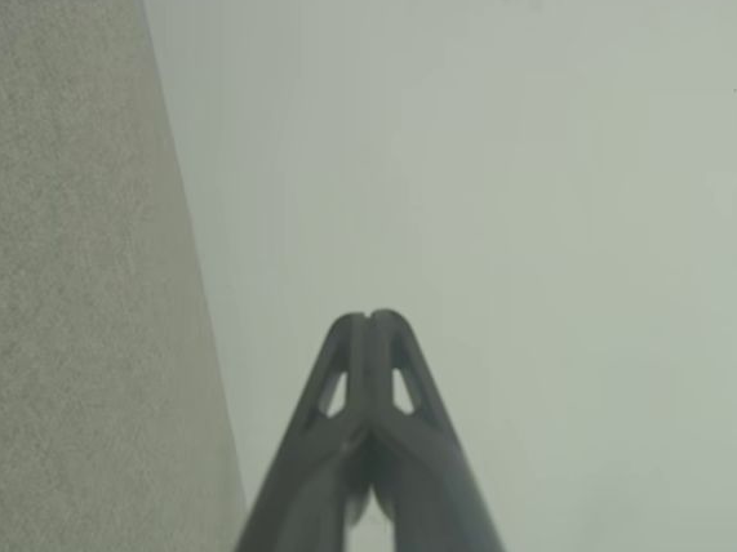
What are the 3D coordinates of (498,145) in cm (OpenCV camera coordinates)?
(12.8, -13.0, 61.9)

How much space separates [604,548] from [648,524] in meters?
0.08

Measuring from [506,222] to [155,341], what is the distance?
1.377 ft

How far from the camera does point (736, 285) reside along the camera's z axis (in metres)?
0.70

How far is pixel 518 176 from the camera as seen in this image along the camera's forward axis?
63.7 cm

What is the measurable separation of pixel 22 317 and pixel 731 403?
837 mm

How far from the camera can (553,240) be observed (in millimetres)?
676

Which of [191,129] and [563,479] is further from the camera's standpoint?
[563,479]

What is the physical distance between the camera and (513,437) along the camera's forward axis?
83.5 cm

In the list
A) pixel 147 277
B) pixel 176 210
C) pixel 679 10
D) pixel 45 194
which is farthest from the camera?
pixel 679 10

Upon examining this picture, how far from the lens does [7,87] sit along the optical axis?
0.22 meters

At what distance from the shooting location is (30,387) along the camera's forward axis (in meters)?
0.23

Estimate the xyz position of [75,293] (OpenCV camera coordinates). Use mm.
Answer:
(-122, 7, 267)

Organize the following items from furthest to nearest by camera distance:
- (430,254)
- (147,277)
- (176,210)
(430,254) → (176,210) → (147,277)

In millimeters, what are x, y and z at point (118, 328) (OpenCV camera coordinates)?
(-120, 25, 305)

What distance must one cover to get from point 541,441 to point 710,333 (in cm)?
25.7

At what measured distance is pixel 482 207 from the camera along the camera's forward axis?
25.84 inches

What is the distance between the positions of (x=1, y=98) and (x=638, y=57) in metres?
0.53

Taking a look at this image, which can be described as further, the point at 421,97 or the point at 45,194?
the point at 421,97

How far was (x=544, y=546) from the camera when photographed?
37.73 inches

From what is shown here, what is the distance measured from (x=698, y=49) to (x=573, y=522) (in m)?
0.69

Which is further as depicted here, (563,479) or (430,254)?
(563,479)

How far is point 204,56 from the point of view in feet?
1.90
